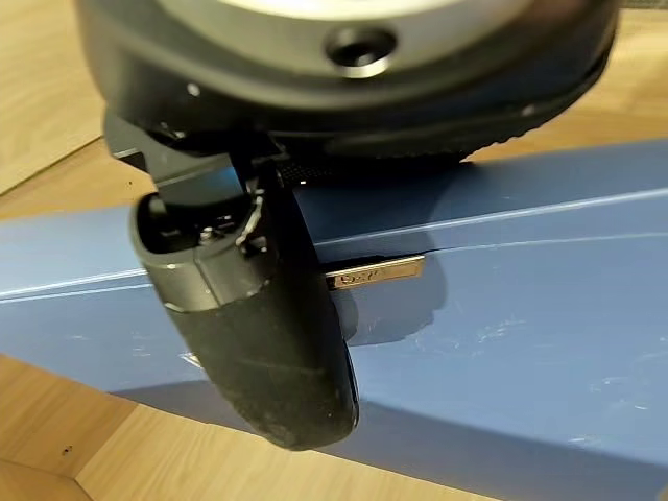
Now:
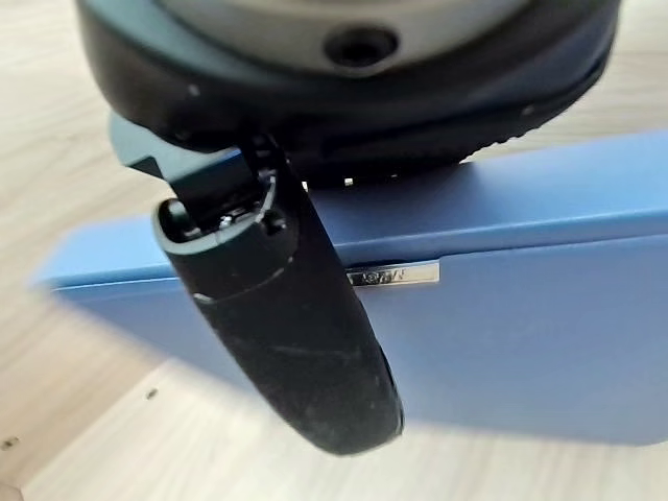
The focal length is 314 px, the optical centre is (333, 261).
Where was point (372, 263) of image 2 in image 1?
moved
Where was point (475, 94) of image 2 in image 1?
on the gripper
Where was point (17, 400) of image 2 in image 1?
[73, 419]
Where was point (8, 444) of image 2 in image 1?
[66, 450]
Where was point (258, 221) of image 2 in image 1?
moved
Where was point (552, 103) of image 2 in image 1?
on the gripper
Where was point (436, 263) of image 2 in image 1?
moved
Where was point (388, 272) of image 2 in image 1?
moved
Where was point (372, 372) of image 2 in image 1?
on the gripper
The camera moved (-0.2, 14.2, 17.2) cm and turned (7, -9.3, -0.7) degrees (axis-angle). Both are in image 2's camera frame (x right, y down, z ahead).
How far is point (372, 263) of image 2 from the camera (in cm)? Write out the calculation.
In image 1: it moved, so can't triangulate
Estimated depth ≈ 8.5 cm
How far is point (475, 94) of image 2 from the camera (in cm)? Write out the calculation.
In image 1: it moves with the camera, so can't triangulate
Estimated depth ≈ 4.8 cm
